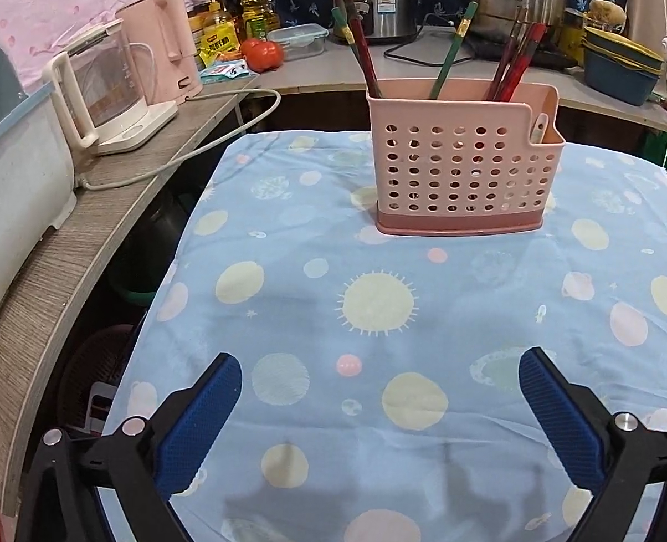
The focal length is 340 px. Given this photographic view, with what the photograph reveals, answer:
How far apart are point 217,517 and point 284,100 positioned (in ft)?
2.42

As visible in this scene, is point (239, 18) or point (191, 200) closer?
point (191, 200)

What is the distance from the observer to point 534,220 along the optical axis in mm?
318

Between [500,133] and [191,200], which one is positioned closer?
[500,133]

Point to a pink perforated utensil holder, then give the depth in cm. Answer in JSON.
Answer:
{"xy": [465, 169], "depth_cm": 27.7}

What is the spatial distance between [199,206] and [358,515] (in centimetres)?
40.1

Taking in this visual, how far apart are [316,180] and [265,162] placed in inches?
3.95

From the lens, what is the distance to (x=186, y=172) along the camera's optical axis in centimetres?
62.5

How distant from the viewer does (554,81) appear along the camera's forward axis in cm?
56.0

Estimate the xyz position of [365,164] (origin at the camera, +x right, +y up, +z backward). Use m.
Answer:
(0.041, 0.141, -0.438)

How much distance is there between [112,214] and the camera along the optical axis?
13.76 inches

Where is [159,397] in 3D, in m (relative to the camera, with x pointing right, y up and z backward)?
(-0.158, -0.113, -0.262)

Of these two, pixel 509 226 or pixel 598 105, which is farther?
pixel 598 105

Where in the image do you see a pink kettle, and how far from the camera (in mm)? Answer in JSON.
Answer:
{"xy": [166, 41], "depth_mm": 469}

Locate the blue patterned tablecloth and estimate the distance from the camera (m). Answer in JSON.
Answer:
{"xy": [376, 302], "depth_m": 0.296}

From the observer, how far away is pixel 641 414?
17.3cm

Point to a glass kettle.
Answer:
(99, 97)

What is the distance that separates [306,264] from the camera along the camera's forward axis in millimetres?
338

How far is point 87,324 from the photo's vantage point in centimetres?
57.2

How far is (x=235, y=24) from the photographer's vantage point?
0.82 m

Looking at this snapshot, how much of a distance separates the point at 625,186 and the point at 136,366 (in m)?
0.65
